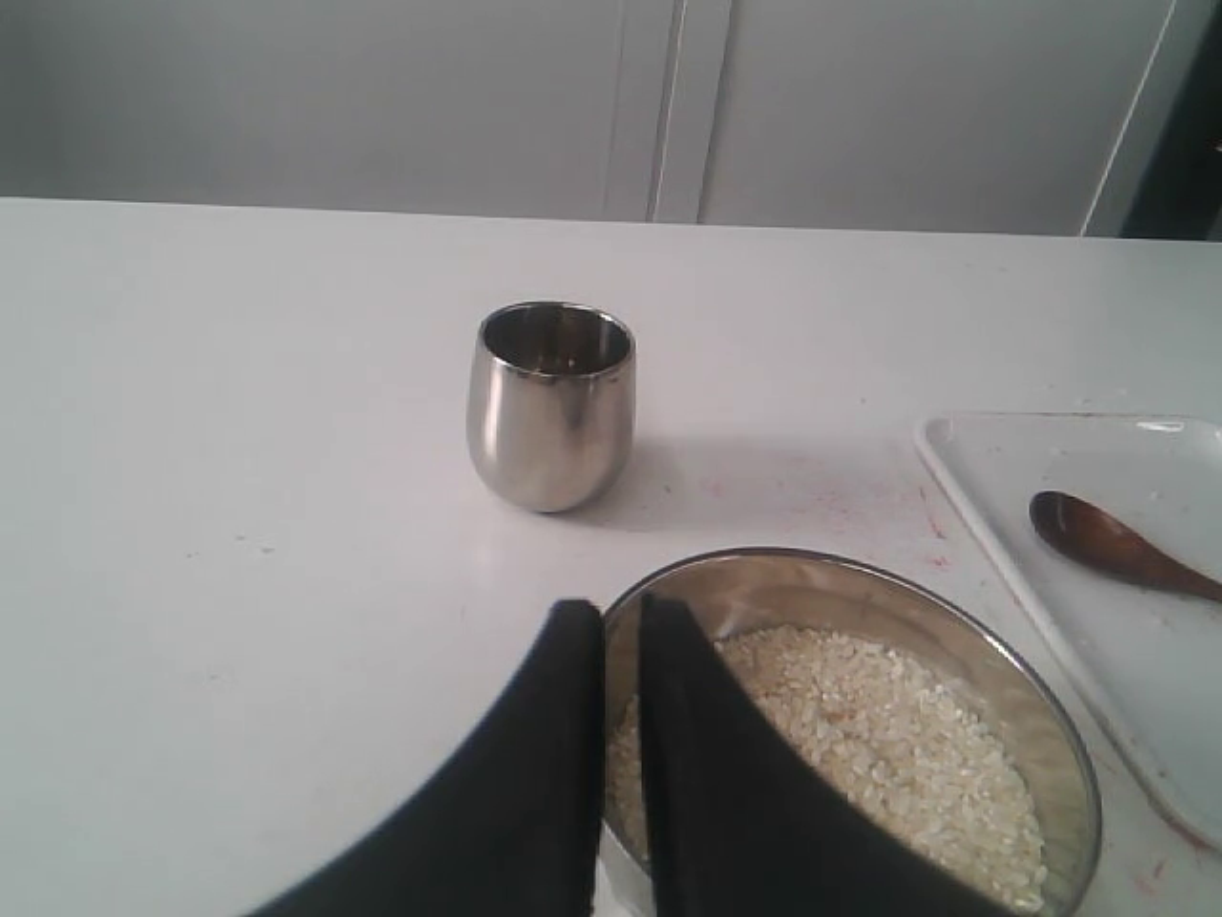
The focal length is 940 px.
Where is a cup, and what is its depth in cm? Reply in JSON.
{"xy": [548, 405], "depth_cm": 42.3}
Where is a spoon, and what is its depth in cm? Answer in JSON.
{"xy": [1117, 545], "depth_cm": 47.0}
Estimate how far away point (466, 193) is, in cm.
107.3
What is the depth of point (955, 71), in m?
1.046
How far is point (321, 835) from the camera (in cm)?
31.1
